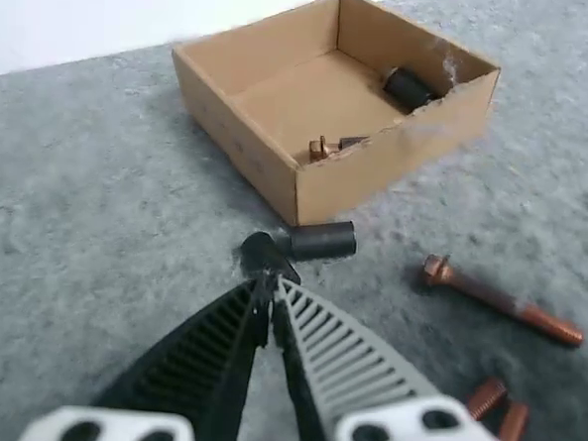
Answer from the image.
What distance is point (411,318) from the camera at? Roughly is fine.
Approx. 8 in
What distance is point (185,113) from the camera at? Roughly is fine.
Approx. 13 in
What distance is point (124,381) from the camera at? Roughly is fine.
Approx. 3 in
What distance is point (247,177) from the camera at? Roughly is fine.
Approx. 11 in
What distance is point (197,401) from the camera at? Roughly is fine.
Approx. 3 in
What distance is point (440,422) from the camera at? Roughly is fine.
Approx. 3 in
